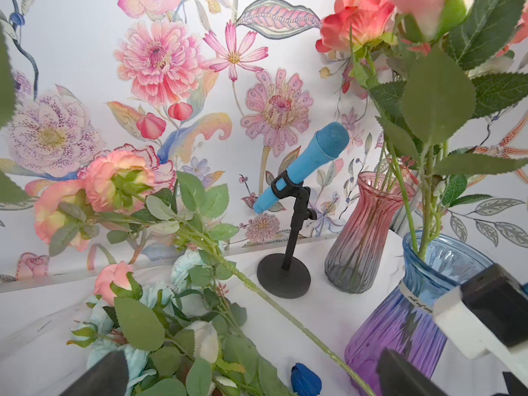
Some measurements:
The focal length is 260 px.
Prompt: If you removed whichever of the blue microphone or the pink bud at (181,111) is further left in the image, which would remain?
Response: The blue microphone.

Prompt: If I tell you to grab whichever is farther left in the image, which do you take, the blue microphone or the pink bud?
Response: The pink bud.

